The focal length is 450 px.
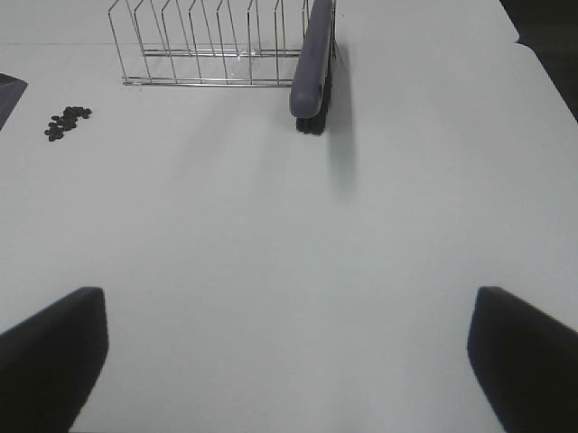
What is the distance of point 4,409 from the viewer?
7.9 centimetres

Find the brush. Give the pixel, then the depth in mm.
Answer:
(312, 67), 433 mm

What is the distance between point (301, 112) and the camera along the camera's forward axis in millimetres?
397

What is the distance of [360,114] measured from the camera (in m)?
0.594

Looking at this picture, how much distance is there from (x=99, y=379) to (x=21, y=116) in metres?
0.421

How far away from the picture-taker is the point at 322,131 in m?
0.572

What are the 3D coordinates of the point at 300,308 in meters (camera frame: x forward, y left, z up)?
(0.394, -0.010, -0.094)

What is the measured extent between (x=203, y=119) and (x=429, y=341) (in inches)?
15.43

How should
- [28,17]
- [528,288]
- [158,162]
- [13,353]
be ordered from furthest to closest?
[28,17]
[158,162]
[528,288]
[13,353]

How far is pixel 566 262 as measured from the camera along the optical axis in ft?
1.373

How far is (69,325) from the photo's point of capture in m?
0.100

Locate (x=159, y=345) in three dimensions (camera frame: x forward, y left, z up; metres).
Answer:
(0.375, 0.107, -0.119)

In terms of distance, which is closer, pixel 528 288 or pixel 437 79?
pixel 528 288

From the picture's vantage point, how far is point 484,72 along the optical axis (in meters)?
0.649

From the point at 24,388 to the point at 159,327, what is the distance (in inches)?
12.45

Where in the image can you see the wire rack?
(208, 44)

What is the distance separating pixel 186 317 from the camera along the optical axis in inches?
15.43

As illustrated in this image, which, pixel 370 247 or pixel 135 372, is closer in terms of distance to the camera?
pixel 135 372

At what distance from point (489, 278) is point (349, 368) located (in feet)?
0.512
